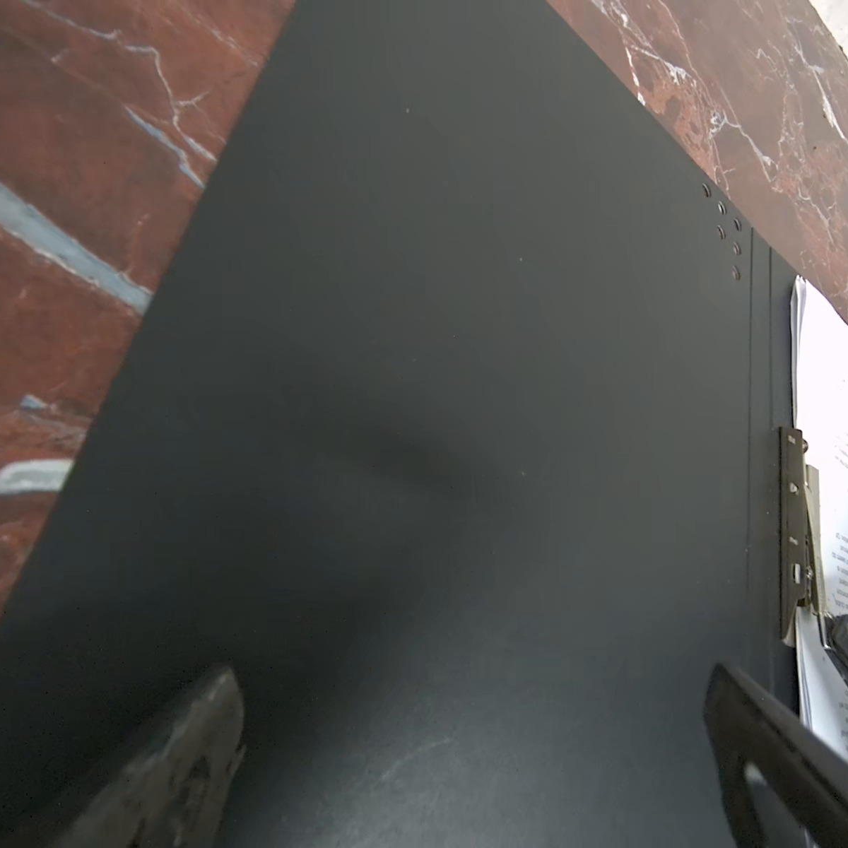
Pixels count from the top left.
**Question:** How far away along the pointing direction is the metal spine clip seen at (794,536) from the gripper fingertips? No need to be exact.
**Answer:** about 12 cm

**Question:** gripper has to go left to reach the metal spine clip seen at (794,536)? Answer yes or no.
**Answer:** no

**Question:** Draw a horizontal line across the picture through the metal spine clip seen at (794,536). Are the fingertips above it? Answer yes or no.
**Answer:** no

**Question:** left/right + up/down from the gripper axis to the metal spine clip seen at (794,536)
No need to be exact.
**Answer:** right 16 cm; down 6 cm

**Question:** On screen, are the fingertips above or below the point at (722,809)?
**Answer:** above

